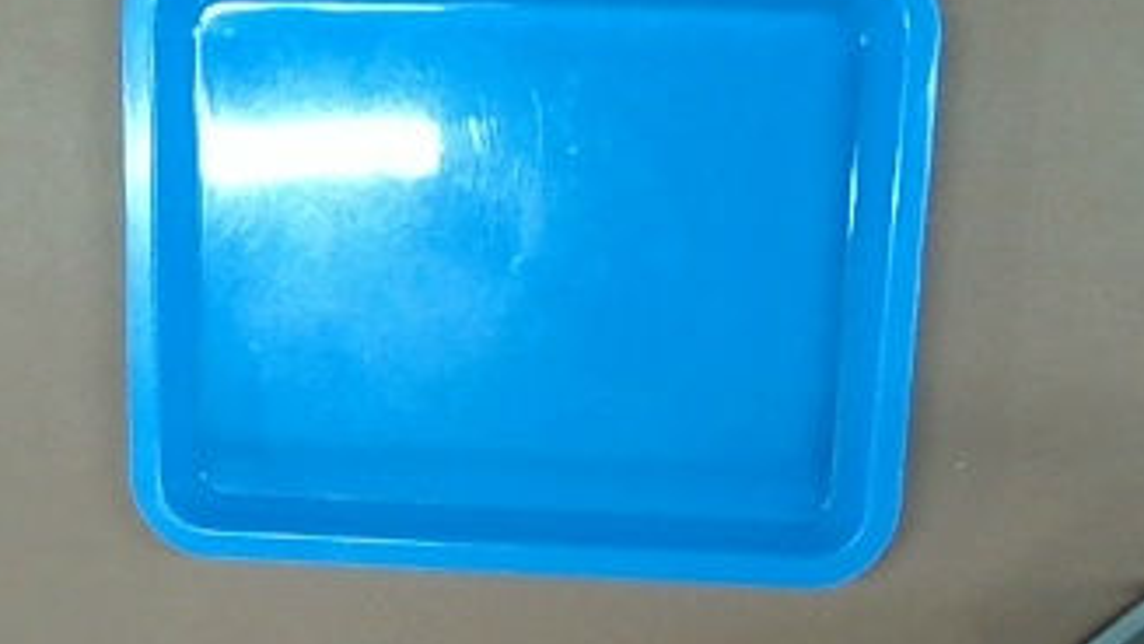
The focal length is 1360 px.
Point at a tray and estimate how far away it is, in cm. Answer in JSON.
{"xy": [526, 225], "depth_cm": 59.1}
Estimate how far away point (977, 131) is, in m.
0.57
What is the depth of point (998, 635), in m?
0.61
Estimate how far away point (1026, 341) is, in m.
0.59
